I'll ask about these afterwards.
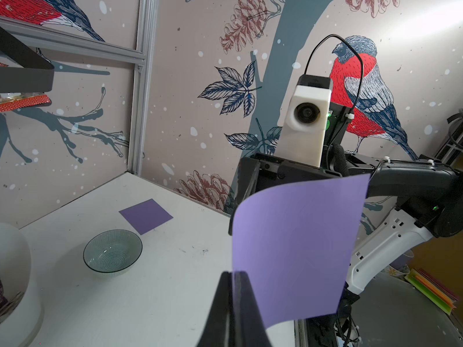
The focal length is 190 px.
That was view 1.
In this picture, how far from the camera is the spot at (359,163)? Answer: 32.1cm
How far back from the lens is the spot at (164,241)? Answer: 58.3cm
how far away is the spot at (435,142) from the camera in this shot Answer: 58.3cm
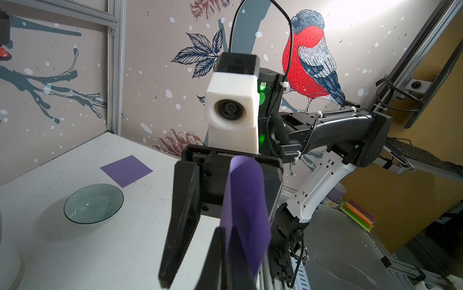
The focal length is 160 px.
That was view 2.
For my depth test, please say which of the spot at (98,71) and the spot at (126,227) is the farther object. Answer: The spot at (98,71)
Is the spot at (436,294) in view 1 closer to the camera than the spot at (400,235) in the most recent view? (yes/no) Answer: Yes
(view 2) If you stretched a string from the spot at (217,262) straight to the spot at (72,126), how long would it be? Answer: 79.1cm
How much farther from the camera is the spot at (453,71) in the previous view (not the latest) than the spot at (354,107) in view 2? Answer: 16.7cm
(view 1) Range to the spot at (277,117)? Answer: 66.7cm
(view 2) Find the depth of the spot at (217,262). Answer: 6.9cm
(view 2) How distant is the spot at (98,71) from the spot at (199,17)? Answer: 44.6cm
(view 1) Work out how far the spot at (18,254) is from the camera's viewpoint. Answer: 31.9cm
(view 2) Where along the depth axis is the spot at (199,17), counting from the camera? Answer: 57.7cm
